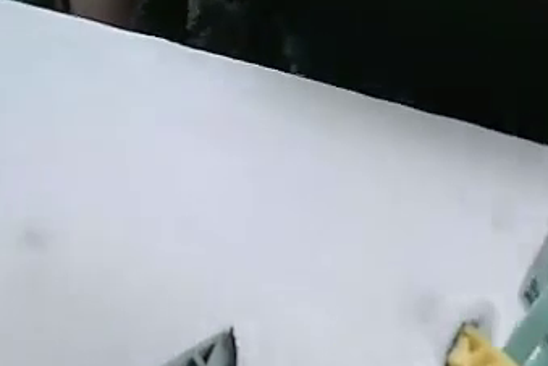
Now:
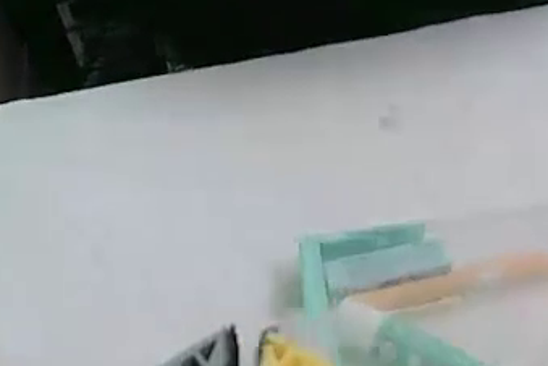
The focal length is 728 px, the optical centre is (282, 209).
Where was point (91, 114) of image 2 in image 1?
[214, 77]
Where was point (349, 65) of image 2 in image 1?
[474, 142]
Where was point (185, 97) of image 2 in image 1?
[307, 102]
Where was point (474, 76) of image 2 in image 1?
out of view
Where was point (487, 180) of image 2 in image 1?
out of view
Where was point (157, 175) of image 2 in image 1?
[254, 162]
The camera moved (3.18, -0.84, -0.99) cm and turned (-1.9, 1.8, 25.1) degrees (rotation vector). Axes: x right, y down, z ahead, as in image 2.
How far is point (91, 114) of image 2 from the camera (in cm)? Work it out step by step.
Match in image 1: (214, 77)
Lens distortion: small
With the camera's turn undone = (214, 77) rotated by (1.9, -1.8, -25.1) degrees = (136, 99)
Shift in x = 136 - 91 = 45 px
Pixels from centre = 136 - 282 = -146 px
Depth = (focal length * move right - pixels from centre * move ahead) / shift = (728 * 3.18 - (-146) * (-0.99)) / 45 = (2315.04 - 144.54) / 45 = 2170.5 / 45 = 48.2 cm
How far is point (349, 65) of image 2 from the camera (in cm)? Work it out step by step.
Match in image 1: (474, 142)
Lens distortion: small
With the camera's turn undone = (474, 142) rotated by (1.9, -1.8, -25.1) degrees = (400, 49)
Shift in x = 400 - 349 = 51 px
Pixels from centre = 400 - 282 = 118 px
Depth = (focal length * move right - pixels from centre * move ahead) / shift = (728 * 3.18 - 118 * (-0.99)) / 51 = (2315.04 - (-116.82)) / 51 = 2431.86 / 51 = 47.7 cm
